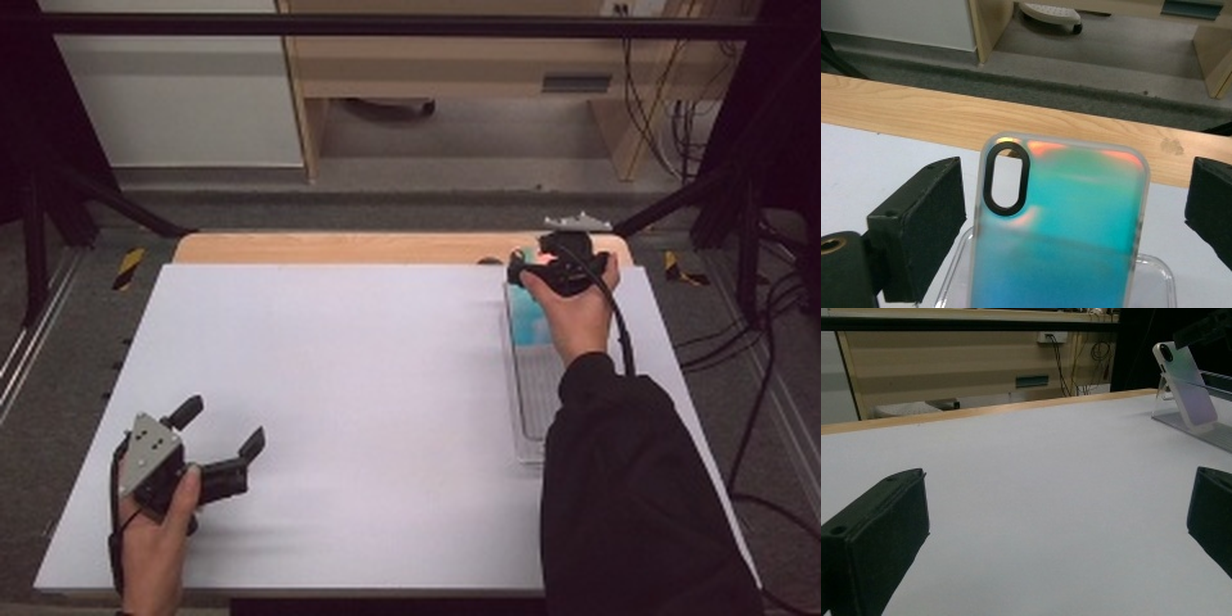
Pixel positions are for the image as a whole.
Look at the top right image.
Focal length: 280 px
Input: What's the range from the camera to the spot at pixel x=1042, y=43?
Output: It's 158.7 centimetres away.
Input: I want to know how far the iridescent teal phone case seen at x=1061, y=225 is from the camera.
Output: Somewhere near 11.8 centimetres.
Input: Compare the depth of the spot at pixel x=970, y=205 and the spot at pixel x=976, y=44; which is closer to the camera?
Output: That's the spot at pixel x=970, y=205.
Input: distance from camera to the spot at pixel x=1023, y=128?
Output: Maybe 31.1 centimetres.
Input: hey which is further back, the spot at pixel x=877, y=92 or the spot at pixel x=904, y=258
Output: The spot at pixel x=877, y=92 sits farther back.
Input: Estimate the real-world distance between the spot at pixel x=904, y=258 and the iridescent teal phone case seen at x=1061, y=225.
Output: 6.7 centimetres
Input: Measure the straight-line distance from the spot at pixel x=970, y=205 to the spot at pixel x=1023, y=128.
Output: Estimated: 11.6 centimetres.
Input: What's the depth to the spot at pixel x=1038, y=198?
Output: Its depth is about 11.9 centimetres.
